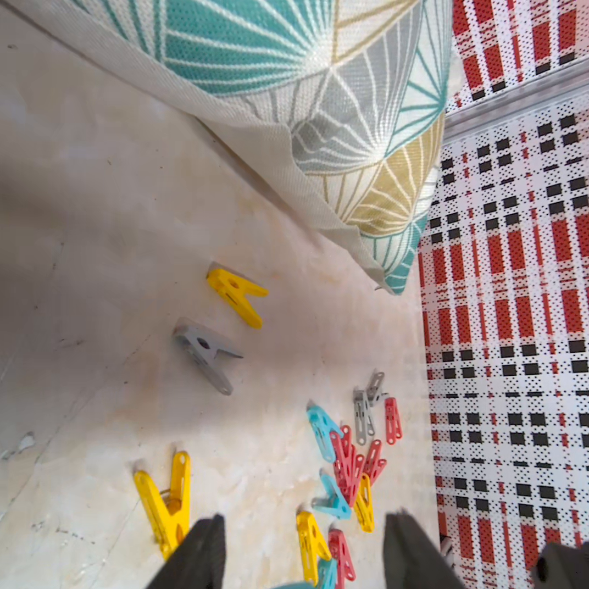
Along the gripper's pointing direction, how far is the fingertip plane from the yellow clothespin at 167,514? Answer: 8 cm
Which way is the yellow clothespin at 167,514, left or right of the gripper jaws? Answer: Left
